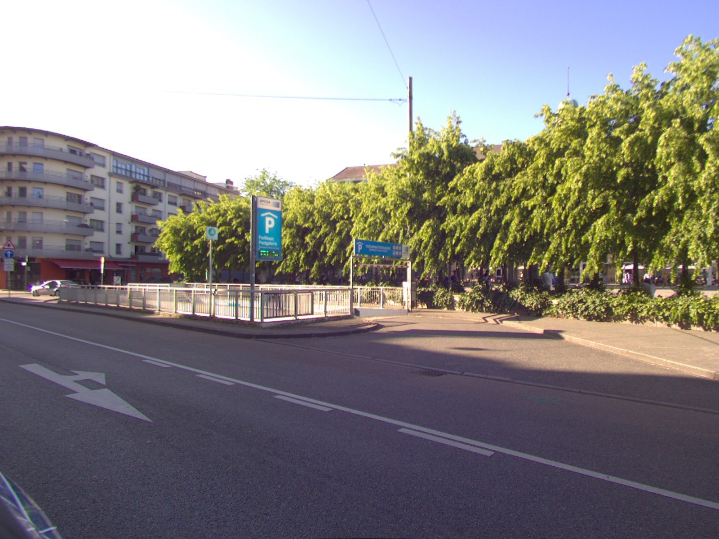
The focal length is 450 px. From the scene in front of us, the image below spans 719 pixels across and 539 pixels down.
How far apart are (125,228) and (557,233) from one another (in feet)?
208

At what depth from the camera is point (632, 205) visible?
41.6 feet

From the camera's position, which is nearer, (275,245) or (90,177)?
(275,245)

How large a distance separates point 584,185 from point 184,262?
3023 centimetres

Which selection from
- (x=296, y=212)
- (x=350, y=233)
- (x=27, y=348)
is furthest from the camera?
(x=296, y=212)

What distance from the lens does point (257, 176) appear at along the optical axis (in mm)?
51429

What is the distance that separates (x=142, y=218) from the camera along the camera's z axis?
6530cm

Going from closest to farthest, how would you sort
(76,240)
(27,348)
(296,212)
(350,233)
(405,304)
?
(27,348) < (405,304) < (350,233) < (296,212) < (76,240)

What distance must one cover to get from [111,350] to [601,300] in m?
13.6

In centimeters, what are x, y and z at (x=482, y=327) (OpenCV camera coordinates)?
(391, 178, 1417)

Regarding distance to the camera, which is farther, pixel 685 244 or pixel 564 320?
pixel 564 320

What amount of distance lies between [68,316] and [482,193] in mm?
17790

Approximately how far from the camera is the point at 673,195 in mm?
11628

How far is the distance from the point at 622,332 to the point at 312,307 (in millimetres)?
9118

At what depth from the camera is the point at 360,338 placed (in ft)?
38.7

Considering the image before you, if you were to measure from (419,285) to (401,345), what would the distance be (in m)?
12.1

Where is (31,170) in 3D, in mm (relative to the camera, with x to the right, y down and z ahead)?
(-37909, -11147, 52497)

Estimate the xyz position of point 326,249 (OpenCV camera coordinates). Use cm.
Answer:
(-204, -122, 2768)

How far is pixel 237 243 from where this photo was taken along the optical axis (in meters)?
32.7

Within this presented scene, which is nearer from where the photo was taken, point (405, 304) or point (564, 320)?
point (564, 320)

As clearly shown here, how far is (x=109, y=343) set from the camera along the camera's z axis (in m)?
10.8

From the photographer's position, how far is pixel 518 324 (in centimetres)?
1383

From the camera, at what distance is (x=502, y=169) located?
16.1 m
